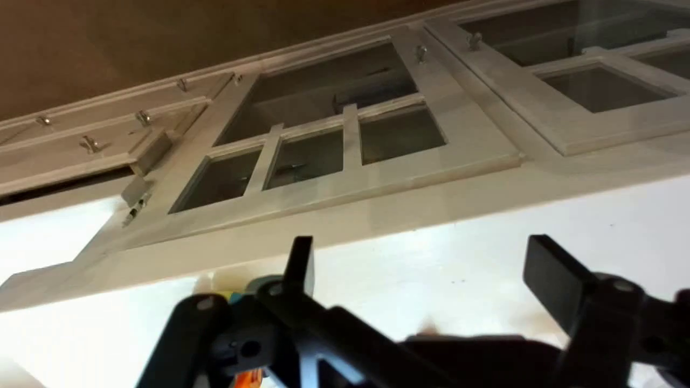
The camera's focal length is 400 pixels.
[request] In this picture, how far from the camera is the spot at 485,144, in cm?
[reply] 45.0 cm.
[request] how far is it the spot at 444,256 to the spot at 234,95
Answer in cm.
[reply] 81.2 cm.
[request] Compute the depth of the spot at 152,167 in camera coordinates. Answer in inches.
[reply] 27.1 in.
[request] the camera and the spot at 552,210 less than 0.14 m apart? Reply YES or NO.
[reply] NO.
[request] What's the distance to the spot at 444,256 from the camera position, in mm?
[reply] 351 mm.
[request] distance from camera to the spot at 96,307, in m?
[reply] 0.372 m.
